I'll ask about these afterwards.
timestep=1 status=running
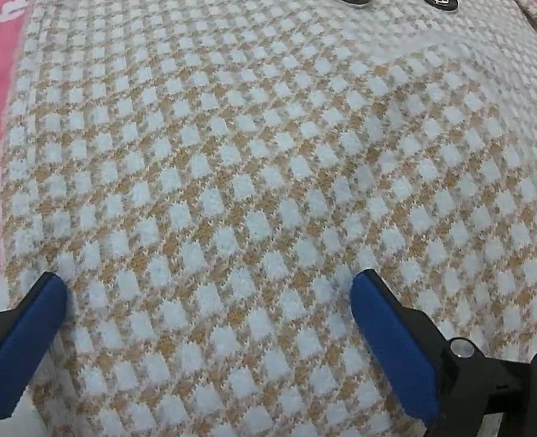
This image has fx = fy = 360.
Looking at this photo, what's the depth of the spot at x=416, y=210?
about 11.5 centimetres
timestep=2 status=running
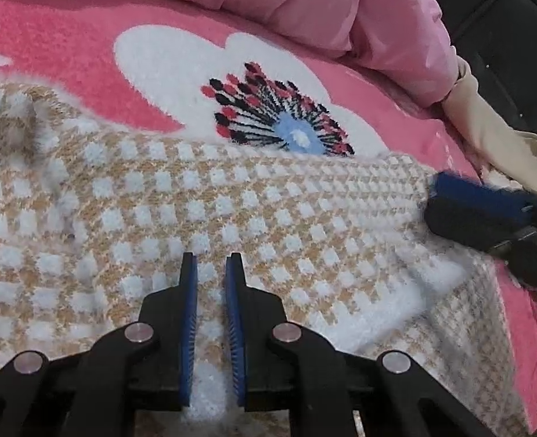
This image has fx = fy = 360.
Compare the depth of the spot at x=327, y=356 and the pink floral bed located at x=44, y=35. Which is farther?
the pink floral bed located at x=44, y=35
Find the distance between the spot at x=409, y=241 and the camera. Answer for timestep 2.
about 18.6 centimetres
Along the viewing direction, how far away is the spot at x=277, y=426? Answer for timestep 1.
about 9.6 centimetres
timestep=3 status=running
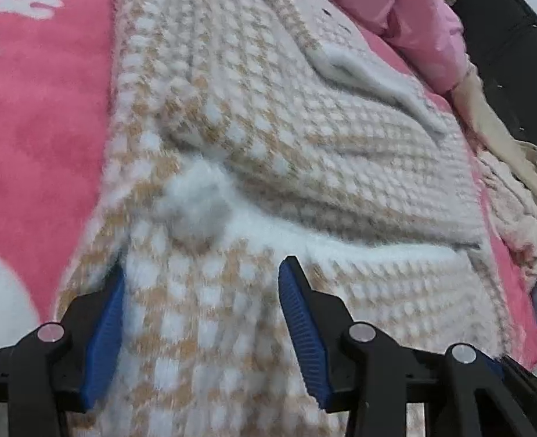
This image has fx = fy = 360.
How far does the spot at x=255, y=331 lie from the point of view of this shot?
about 12.9 centimetres
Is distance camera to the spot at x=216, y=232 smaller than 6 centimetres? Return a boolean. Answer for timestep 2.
false
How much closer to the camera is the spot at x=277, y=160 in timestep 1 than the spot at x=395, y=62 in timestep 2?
26.0 centimetres
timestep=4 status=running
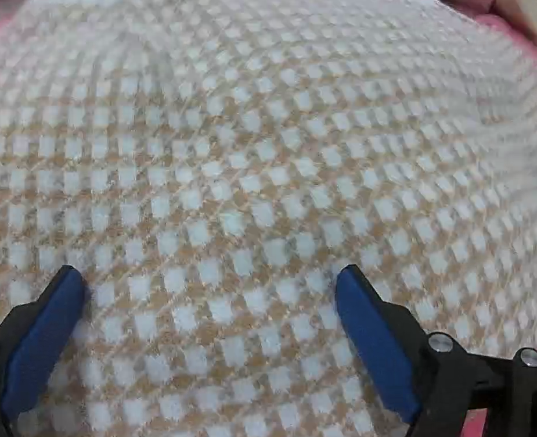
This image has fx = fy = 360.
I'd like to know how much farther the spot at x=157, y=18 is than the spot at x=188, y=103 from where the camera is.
about 2.4 centimetres
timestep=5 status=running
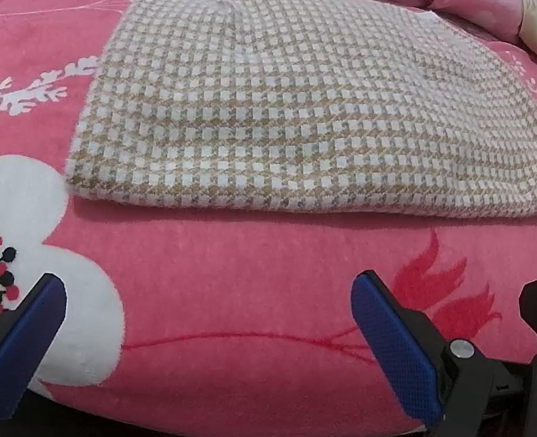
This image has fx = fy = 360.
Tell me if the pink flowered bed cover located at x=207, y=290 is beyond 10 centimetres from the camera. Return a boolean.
true
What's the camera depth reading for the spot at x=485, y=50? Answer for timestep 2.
about 74.4 centimetres
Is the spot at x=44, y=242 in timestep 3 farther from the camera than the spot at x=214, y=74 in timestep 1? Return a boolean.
false
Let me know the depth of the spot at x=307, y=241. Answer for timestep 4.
about 11.4 centimetres
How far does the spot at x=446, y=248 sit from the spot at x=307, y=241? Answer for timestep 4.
about 5.3 centimetres
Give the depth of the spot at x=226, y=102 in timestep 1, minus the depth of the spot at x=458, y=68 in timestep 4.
-5.9 centimetres
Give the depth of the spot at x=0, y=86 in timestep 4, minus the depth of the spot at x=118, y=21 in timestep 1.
-3.4 centimetres
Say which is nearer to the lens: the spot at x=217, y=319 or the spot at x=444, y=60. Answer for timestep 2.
the spot at x=217, y=319
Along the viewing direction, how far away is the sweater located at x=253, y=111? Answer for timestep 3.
about 14.3 centimetres
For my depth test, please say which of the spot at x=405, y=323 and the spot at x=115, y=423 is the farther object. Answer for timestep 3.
the spot at x=405, y=323
